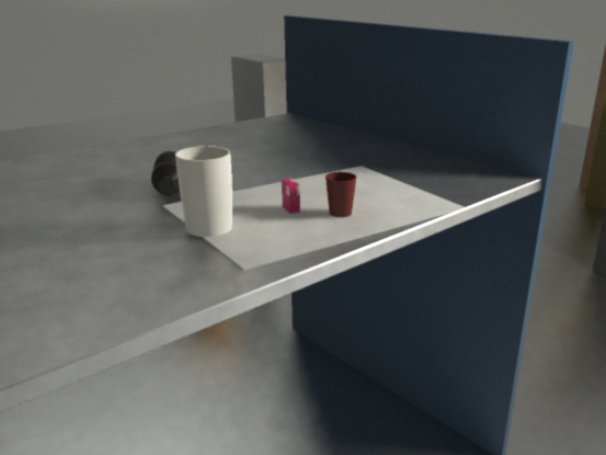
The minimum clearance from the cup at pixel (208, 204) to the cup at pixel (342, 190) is 0.161 metres.
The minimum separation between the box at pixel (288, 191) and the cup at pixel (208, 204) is 0.104 metres.
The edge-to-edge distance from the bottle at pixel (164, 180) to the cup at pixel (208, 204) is 0.118 metres.
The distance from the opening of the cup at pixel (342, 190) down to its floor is 0.061 metres.
